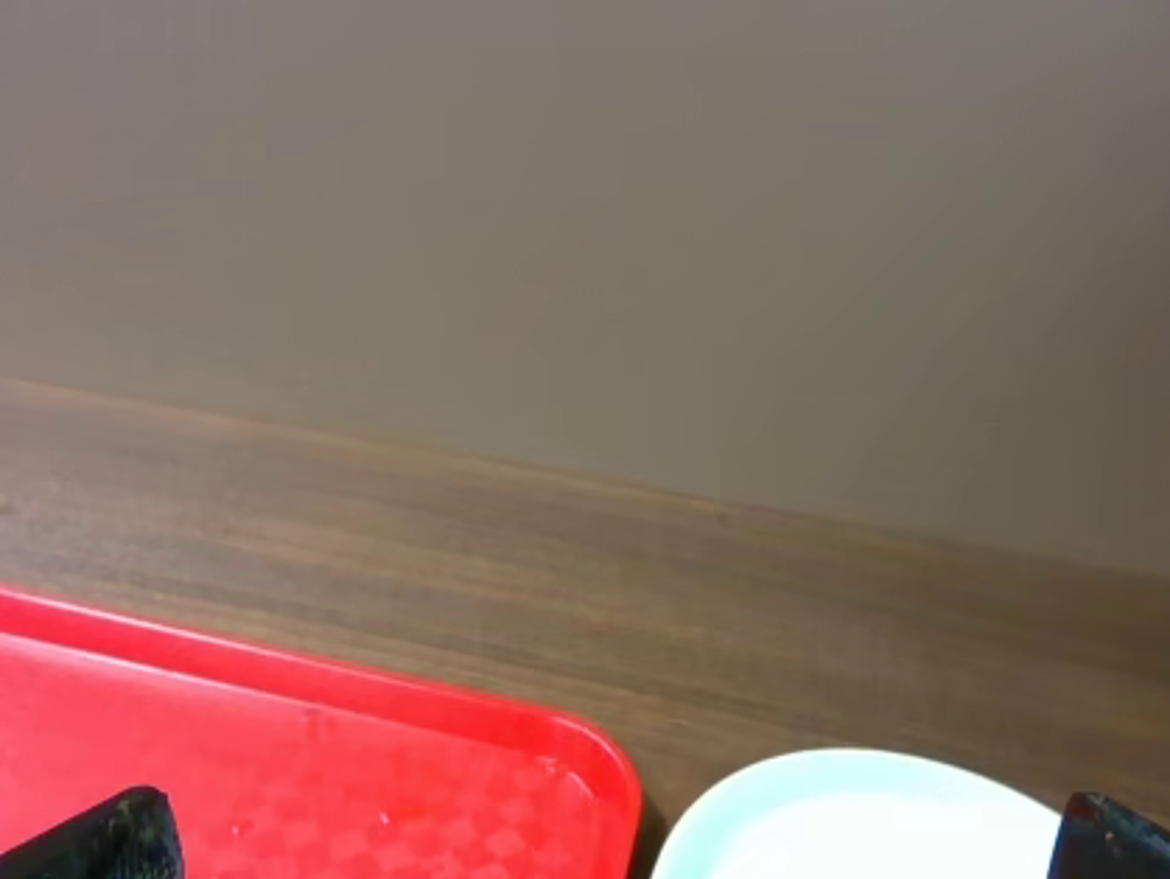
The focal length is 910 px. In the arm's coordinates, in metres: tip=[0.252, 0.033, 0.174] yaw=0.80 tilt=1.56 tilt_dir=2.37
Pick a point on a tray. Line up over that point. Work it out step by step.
Tray: pixel (410, 810)
Spot straight below the gripper: below the image
Error right in the image ≈ -0.057 m
Error up in the image ≈ 0.185 m
Image right, in the arm's axes = (cos(yaw), sin(yaw)) = (cos(0.80), sin(0.80)) = (0.697, 0.717)
Image up, in the arm's axes = (-sin(yaw), cos(yaw)) = (-0.717, 0.697)
Move = error right × image right + error up × image up = -0.057 × (0.697, 0.717) + 0.185 × (-0.717, 0.697) = (-0.172, 0.088) m
Target = tip + move = (0.252, 0.033) + (-0.172, 0.088) = (0.080, 0.121) m
Length of the move = √((-0.172)² + 0.088²) = 0.193 m
Lined up already (within 0.02 m)? 0.193 ≥ 0.02, so no
